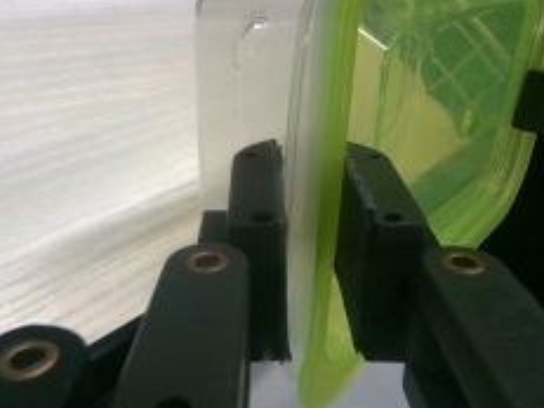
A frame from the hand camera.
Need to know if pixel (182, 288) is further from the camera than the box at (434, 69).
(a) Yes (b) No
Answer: (b) No
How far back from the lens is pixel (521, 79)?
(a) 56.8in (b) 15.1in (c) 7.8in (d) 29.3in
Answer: (c) 7.8in
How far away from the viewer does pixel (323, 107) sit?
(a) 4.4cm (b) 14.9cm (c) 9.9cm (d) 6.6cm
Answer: (c) 9.9cm
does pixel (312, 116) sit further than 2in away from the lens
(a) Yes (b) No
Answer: (a) Yes
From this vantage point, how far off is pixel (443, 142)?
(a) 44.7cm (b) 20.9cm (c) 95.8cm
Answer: (b) 20.9cm
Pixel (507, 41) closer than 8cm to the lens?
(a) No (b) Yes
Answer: (a) No
